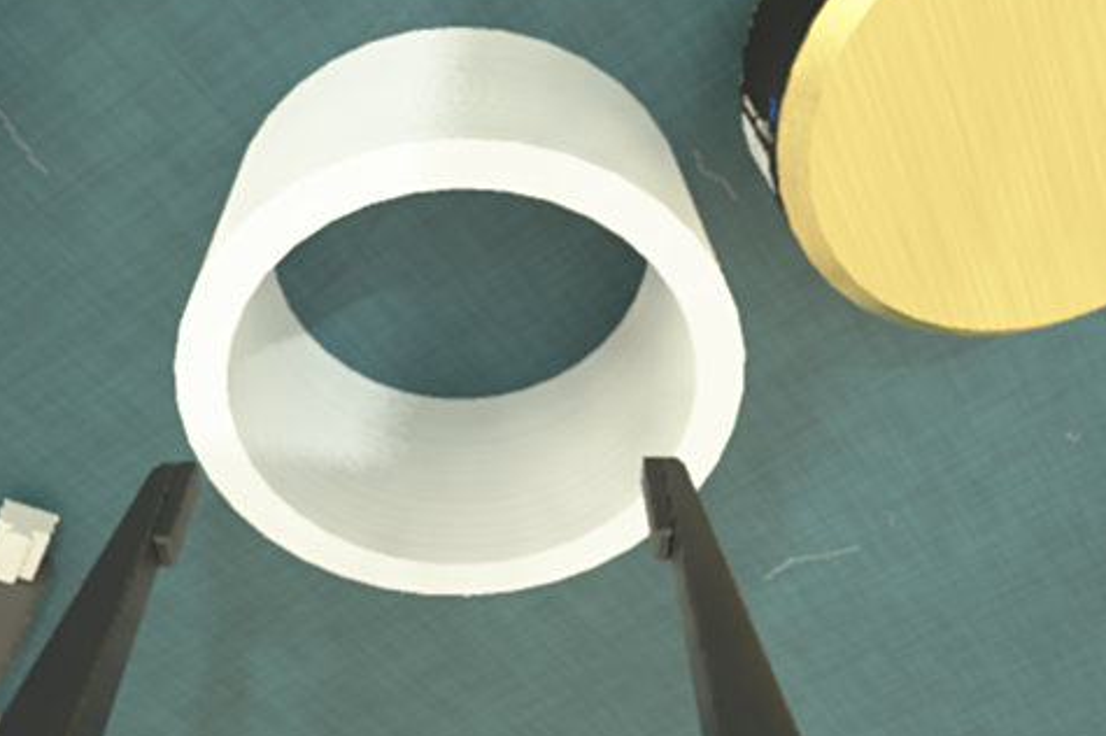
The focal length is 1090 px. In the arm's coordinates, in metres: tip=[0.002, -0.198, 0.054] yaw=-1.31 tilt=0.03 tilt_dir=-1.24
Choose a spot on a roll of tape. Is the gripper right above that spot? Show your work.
Roll of tape: at (452, 460)
Spot straight below the gripper: (432, 190)
Error right in the image ≈ 0.003 m
Error up in the image ≈ -0.051 m
Image right, in the arm's axes = (cos(yaw), sin(yaw)) = (cos(-1.31), sin(-1.31)) = (0.258, -0.966)
Image up, in the arm's axes = (-sin(yaw), cos(yaw)) = (0.966, 0.258)
Move = error right × image right + error up × image up = 0.003 × (0.258, -0.966) + (-0.051) × (0.966, 0.258) = (-0.048, -0.016) m
Target = tip + move = (0.002, -0.198) + (-0.048, -0.016) = (-0.046, -0.214) m
Length of the move = √((-0.048)² + (-0.016)²) = 0.051 m
Lined up (within 0.02 m)? 0.051 ≥ 0.02, so no
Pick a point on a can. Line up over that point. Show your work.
Can: at (1021, 68)
Spot straight below the gripper: (432, 190)
Error right in the image ≈ 0.092 m
Error up in the image ≈ 0.037 m
Image right, in the arm's axes = (cos(yaw), sin(yaw)) = (cos(-1.31), sin(-1.31)) = (0.258, -0.966)
Image up, in the arm's axes = (-sin(yaw), cos(yaw)) = (0.966, 0.258)
Move = error right × image right + error up × image up = 0.092 × (0.258, -0.966) + 0.037 × (0.966, 0.258) = (0.059, -0.079) m
Target = tip + move = (0.002, -0.198) + (0.059, -0.079) = (0.061, -0.277) m
Length of the move = √(0.059² + (-0.079)²) = 0.099 m
Already lined up (within 0.02 m)? 0.099 ≥ 0.02, so no
